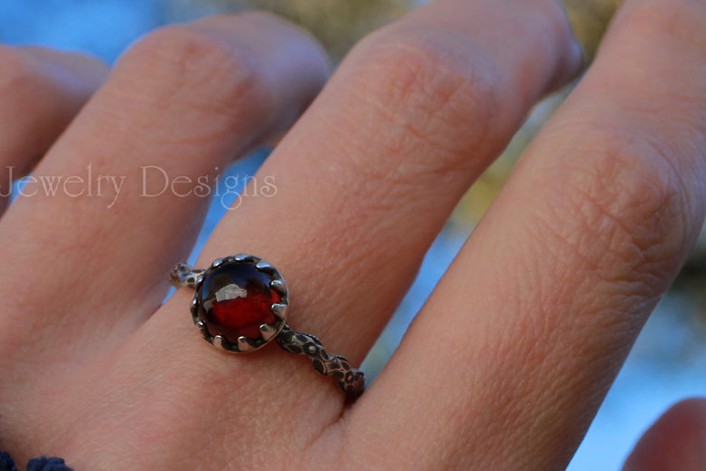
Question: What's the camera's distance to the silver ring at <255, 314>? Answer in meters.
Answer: Maybe 0.123 meters.

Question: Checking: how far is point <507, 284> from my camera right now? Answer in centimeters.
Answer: Close to 12.4 centimeters.

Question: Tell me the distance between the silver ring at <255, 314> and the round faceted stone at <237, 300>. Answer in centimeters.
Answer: Looks like 0.2 centimeters.

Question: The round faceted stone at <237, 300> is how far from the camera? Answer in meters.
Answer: Roughly 0.123 meters.

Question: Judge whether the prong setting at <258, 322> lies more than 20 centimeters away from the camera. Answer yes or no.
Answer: no

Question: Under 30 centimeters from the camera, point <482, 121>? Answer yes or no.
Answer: yes

